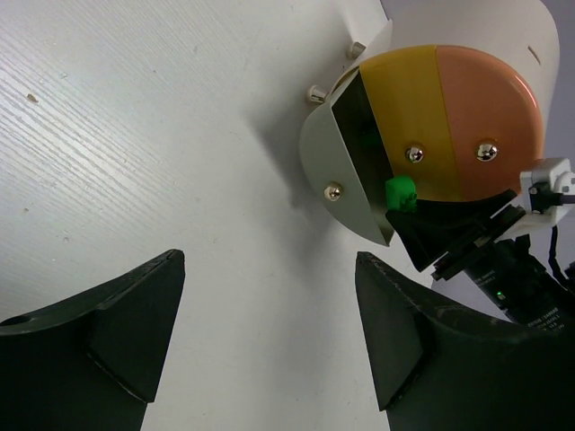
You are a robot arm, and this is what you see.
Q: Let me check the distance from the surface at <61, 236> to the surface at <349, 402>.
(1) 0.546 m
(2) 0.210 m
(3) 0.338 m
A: 1
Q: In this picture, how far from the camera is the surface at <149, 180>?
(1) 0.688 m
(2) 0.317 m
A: 2
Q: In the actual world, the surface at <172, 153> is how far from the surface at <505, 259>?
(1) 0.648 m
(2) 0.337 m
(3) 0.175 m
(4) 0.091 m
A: 2
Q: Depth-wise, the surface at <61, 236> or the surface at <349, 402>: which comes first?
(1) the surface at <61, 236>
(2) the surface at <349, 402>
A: 1
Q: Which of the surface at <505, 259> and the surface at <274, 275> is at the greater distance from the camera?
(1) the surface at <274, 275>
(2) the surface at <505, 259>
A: 1
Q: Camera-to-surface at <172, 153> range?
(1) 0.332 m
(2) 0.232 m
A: 1
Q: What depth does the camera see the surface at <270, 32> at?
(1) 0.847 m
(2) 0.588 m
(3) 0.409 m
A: 3
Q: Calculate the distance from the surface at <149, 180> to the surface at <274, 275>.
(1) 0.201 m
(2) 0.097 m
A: 1
